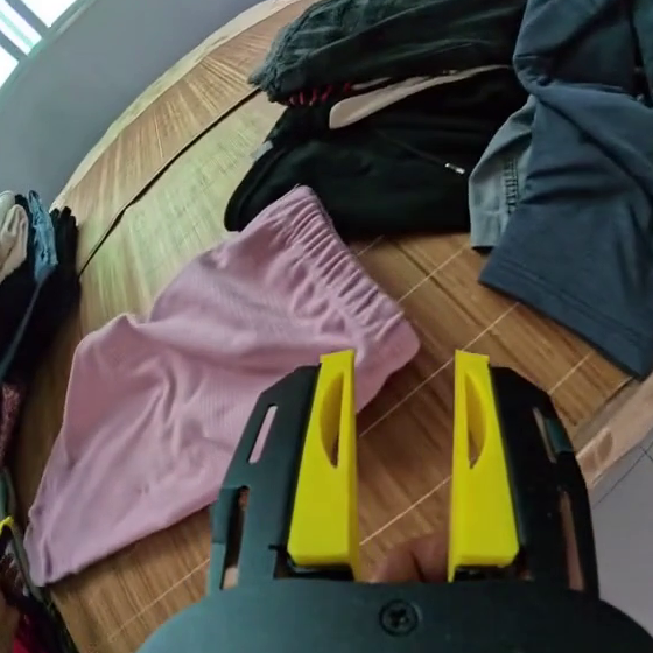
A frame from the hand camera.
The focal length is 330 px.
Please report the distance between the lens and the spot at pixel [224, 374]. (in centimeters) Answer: 36.2
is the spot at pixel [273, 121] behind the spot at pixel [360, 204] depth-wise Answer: yes
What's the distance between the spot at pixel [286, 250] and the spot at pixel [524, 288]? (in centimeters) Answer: 23.9
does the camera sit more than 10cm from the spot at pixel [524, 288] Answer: yes
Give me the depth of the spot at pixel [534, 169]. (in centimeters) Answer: 25.8
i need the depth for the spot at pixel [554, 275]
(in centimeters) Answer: 23.5
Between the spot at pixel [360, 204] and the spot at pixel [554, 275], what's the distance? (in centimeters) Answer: 22.1
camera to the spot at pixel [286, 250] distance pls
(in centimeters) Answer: 34.9
